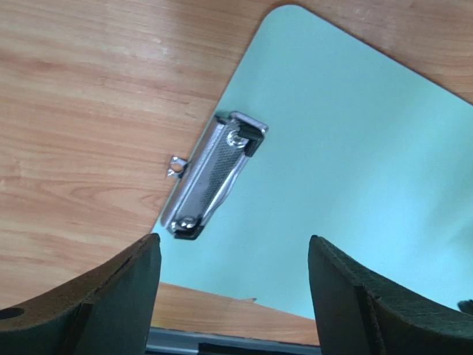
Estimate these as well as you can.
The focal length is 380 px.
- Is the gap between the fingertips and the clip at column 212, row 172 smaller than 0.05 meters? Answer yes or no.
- No.
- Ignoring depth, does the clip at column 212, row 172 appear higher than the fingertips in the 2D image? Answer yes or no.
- Yes.
